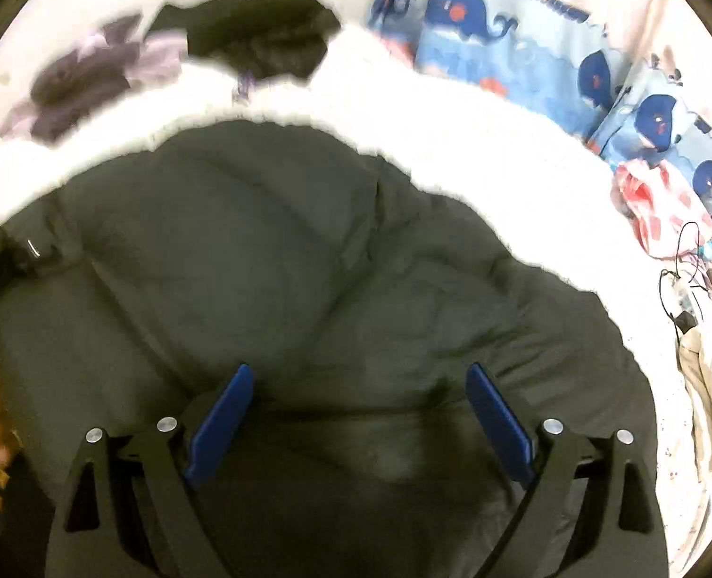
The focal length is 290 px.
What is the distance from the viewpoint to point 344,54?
51.5 centimetres

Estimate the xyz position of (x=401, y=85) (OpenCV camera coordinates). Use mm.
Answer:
(101, -449, 521)

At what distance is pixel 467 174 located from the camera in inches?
15.15

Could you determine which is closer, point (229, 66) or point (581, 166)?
point (229, 66)

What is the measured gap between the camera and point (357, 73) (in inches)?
20.73

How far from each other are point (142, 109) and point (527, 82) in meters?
0.978

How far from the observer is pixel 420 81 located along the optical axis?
530 mm

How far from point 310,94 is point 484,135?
0.340 meters

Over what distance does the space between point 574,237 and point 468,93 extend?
17.02 inches

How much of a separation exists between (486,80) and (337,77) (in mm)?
453

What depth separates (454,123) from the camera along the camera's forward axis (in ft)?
1.528

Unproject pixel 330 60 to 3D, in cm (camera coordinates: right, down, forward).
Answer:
(-5.7, -51.7, 50.4)

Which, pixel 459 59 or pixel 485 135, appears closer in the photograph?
pixel 485 135

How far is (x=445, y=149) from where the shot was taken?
1.337 ft

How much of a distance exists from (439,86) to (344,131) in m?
0.341

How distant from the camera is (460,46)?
2.002ft

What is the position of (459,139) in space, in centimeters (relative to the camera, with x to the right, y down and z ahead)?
(17.9, -26.0, 43.4)

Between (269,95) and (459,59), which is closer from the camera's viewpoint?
(269,95)

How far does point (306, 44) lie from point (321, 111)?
23.8 cm

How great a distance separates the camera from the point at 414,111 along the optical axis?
1.511 ft

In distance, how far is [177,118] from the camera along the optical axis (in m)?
0.314
